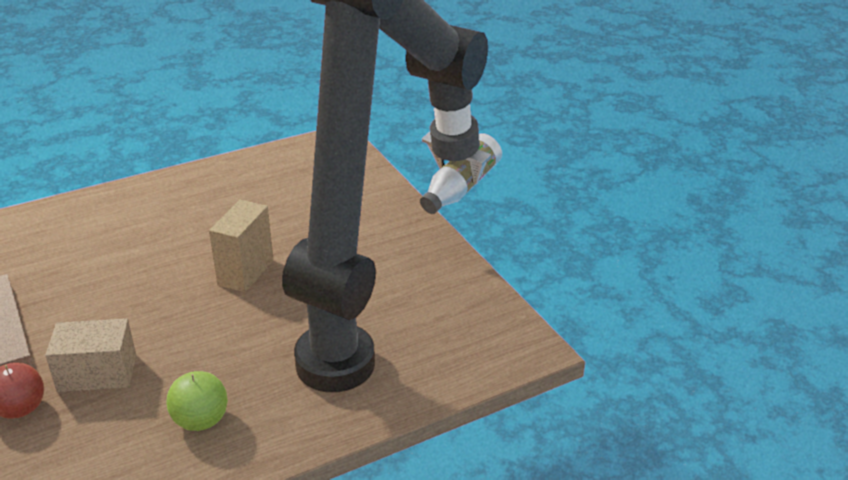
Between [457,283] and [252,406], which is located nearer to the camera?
[252,406]

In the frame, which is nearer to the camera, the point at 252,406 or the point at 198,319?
the point at 252,406

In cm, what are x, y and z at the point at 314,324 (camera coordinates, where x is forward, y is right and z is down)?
(110.4, -12.9, 9.9)

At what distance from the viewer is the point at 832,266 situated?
2.424 meters

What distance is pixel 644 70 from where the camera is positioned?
3.357m

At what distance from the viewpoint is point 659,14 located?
377.7 centimetres

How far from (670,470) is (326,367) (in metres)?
1.017

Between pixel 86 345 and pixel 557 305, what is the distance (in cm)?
138.4

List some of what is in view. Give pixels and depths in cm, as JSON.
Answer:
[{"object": "box", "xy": [91, 355], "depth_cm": 110.5}]

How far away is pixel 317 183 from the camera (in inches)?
40.21

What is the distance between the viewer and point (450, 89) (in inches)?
47.57

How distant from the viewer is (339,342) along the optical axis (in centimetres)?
111.3

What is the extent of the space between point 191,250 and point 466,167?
41.8 centimetres

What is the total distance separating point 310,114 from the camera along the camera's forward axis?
3075mm

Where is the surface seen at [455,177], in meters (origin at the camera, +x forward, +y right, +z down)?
(1.315, 0.044, -0.088)

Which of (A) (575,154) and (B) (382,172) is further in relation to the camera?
(A) (575,154)

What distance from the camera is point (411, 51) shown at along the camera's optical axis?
1.108 m

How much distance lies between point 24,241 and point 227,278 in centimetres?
33.8
